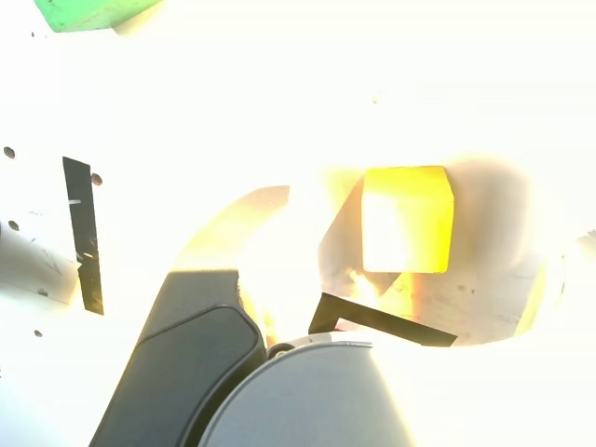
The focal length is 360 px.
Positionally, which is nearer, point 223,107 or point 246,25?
point 246,25

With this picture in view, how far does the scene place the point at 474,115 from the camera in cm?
17.4

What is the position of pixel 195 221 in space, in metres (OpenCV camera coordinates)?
(-0.067, -0.002, 0.243)

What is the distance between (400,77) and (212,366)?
6.22 inches

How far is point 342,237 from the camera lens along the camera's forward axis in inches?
8.87

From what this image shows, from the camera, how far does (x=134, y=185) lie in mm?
238

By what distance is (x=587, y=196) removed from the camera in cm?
18.3

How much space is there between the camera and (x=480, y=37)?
157 millimetres

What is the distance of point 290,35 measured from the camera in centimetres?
17.2

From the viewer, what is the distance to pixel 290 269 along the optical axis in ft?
0.811

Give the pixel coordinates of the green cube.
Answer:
[88,12]

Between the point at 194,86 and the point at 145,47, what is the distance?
3.1 centimetres

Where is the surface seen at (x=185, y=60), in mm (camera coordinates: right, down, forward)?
(-57, -85, 189)

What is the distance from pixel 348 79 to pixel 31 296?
1.094 ft

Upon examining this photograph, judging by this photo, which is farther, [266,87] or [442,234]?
[266,87]

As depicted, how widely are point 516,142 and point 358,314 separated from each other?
0.476 feet

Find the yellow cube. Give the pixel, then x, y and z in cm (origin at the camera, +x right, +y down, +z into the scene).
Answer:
[407,219], at (5.1, -0.2, 16.5)

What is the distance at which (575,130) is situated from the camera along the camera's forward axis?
0.169 meters
